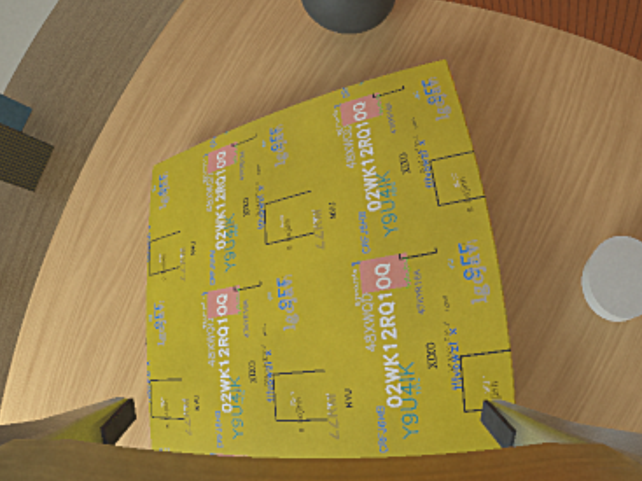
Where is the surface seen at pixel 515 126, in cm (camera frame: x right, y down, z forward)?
(11.1, -6.8, 21.6)

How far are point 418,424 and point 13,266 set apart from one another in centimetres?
257.8

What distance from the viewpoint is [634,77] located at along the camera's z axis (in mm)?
190

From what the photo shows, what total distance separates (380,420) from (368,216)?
0.104m

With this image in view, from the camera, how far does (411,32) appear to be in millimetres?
263

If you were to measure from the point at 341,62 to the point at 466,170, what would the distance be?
0.448 ft

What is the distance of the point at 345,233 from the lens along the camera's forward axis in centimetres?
21.8

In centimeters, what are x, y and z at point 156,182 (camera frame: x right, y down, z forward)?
(-12.5, -4.7, 29.7)

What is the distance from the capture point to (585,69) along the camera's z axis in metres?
0.205

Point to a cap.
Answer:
(621, 278)

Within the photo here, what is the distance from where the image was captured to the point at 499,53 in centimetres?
23.1

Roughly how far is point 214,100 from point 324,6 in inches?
5.17

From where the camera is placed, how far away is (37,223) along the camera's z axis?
6.271 ft

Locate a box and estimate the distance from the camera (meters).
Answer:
(327, 282), 0.214 meters

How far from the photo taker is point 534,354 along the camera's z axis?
181mm

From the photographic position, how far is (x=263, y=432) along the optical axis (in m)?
0.206
